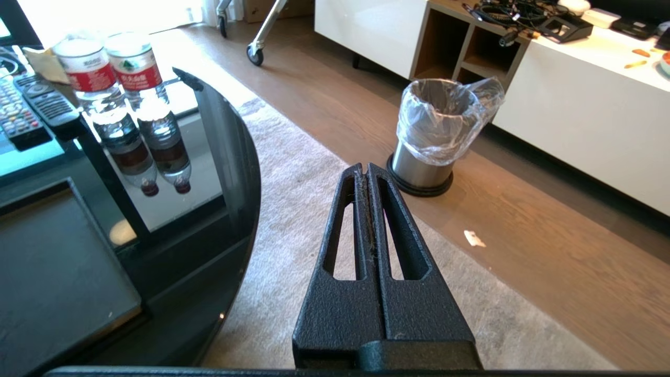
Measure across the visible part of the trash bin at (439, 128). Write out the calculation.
Actual size ≈ 21.8 cm
Opposite edges: (401, 104), (468, 146)
Size in the image = sqrt((468 - 401)^2 + (146 - 104)^2) = 79 px
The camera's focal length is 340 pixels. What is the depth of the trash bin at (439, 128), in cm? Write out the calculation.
Depth = focal length * actual size / size in the image = 340 * 21.8 / 79 = 93.8 cm
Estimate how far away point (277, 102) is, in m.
1.417
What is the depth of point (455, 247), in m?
0.967
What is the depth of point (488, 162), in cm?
123.0
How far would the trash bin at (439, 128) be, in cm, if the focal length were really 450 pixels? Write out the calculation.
Depth = focal length * actual size / size in the image = 450 * 21.8 / 79 = 124.2 cm
